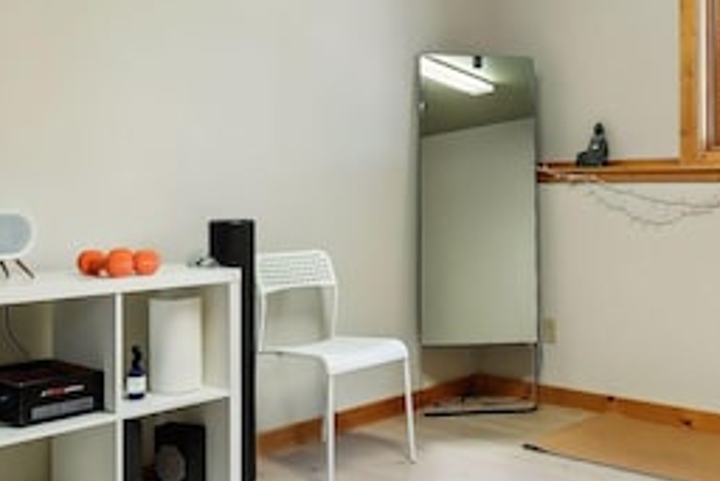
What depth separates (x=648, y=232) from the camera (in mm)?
3755

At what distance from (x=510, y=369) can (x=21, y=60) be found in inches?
103

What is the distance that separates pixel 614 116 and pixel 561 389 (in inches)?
53.7

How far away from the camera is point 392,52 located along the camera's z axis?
156 inches

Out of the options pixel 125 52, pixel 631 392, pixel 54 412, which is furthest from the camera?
pixel 631 392

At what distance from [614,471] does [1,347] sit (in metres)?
2.11

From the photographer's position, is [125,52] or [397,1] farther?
[397,1]

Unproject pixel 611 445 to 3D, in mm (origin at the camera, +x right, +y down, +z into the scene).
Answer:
(1045, 846, 3429)

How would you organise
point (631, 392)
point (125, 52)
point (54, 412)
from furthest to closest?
point (631, 392)
point (125, 52)
point (54, 412)

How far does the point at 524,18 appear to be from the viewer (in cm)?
427

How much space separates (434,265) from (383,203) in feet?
1.28

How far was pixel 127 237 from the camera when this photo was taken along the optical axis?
3.19m

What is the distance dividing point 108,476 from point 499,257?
2021 millimetres

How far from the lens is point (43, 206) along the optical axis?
2.98 meters

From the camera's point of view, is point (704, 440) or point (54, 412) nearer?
point (54, 412)

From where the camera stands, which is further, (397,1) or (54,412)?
(397,1)

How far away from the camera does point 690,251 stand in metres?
3.59

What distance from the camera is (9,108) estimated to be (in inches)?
115

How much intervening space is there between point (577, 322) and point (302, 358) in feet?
4.50

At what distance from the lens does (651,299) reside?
375 centimetres

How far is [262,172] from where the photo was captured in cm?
354

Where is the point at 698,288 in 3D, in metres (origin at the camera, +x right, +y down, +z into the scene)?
(1.50, 0.22, 3.57)

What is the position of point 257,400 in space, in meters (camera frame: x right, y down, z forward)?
(-0.37, 0.62, 3.57)
